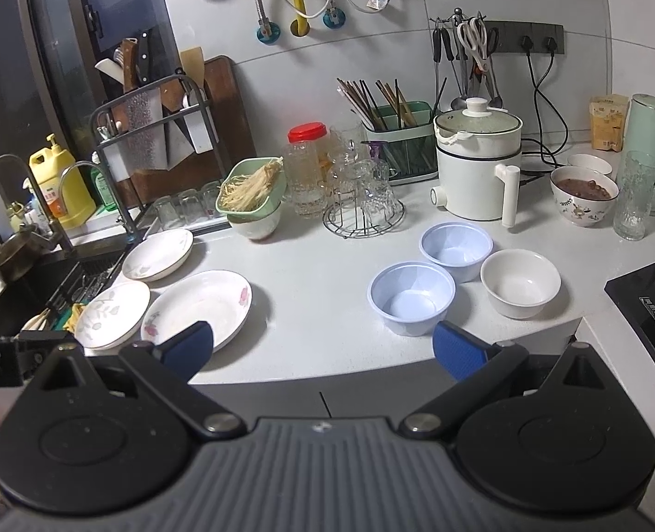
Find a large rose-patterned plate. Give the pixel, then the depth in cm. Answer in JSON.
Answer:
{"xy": [198, 310], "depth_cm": 55.8}

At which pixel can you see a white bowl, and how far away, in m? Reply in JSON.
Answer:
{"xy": [520, 282], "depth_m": 0.459}

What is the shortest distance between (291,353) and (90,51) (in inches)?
42.02

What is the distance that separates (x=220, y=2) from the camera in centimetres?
59.6

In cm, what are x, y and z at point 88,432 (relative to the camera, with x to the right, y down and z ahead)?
(-4.3, 3.1, 4.5)

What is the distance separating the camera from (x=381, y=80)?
28.75 inches

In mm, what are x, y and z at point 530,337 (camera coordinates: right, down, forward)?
(274, 101, 399)

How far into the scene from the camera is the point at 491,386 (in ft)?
0.225

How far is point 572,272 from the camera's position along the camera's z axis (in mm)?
453

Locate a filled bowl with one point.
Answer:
(584, 194)

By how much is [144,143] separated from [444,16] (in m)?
0.771

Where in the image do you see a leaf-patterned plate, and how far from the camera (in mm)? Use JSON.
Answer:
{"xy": [113, 314], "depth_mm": 594}

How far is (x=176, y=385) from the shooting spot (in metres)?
0.068

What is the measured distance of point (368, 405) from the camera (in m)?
0.461

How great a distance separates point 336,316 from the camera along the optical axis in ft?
1.651

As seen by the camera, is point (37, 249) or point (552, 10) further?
point (37, 249)

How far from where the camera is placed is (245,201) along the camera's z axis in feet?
2.128

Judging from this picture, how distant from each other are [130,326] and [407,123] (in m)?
0.712

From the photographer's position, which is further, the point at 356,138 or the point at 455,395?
the point at 356,138

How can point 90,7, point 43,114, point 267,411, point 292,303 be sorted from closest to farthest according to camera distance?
point 267,411 → point 292,303 → point 90,7 → point 43,114

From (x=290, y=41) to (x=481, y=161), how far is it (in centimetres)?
51.4
